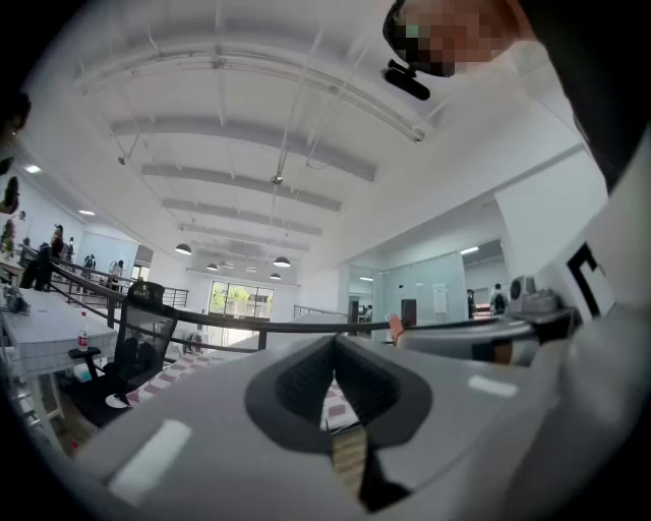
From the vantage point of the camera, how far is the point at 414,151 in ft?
6.385

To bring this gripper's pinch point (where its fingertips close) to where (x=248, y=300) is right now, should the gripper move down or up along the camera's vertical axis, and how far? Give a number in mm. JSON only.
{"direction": "down", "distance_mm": 1565}

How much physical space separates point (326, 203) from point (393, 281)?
3.058 m

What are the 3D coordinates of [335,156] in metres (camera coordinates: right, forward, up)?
(0.114, 2.445, 1.860)

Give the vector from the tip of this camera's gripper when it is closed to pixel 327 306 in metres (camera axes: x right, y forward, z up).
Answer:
(-0.061, 4.400, -1.370)

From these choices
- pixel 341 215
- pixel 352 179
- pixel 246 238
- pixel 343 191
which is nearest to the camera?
pixel 352 179

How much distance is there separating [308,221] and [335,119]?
127.71 inches

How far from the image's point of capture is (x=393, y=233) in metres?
2.250

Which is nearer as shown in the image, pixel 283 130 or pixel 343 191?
pixel 283 130

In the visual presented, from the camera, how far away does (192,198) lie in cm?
350.2

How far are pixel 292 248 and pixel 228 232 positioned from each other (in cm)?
256.4

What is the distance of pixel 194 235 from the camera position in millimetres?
5083

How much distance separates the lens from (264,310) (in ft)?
18.477

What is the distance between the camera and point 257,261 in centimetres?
611.7

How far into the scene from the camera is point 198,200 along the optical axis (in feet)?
11.930

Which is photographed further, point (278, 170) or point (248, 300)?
point (248, 300)

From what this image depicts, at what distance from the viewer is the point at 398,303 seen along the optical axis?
4.162 m

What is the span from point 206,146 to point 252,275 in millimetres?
4825

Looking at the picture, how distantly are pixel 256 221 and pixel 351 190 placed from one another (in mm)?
3043

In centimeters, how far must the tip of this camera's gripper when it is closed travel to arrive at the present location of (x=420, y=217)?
212.9

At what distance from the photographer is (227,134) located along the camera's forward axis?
5.809ft

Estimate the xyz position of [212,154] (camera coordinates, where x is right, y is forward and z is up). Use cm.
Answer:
(-236.6, 229.7, 214.7)

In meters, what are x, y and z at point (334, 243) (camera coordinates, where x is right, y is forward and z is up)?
(0.151, 4.291, 0.453)

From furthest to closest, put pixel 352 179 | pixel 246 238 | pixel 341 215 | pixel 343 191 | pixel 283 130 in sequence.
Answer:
pixel 246 238, pixel 341 215, pixel 343 191, pixel 352 179, pixel 283 130

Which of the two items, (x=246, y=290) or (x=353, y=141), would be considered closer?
(x=353, y=141)

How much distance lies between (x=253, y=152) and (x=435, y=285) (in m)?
4.859

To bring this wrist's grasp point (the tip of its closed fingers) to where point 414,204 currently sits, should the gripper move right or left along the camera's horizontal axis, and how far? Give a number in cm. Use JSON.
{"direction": "right", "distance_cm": 117.3}
